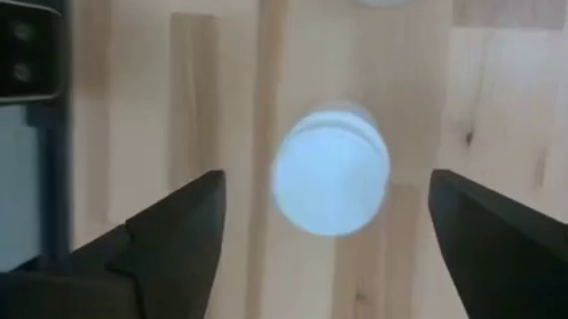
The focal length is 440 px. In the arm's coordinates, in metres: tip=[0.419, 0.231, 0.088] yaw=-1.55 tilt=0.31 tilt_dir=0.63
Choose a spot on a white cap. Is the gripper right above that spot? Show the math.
White cap: at (332, 163)
Where the gripper would land: (337, 163)
Gap right in the picture ≈ -0.001 m
Gap up in the picture ≈ 0.000 m
Picture right, in the arm's axes = (cos(yaw), sin(yaw)) = (cos(-1.55), sin(-1.55)) = (0.021, -1.000)
Picture up, in the arm's axes = (-sin(yaw), cos(yaw)) = (1.000, 0.021)
Move = gap right × picture right + gap up × picture up = -0.001 × (0.021, -1.000) + 0.000 × (1.000, 0.021) = (0.000, 0.001) m
Goal = tip + move = (0.419, 0.231) + (0.000, 0.001) = (0.419, 0.232) m
Length of the move = √(0.000² + 0.001²) = 0.001 m
Lined up (within 0.02 m)? 0.001 < 0.02, so yes
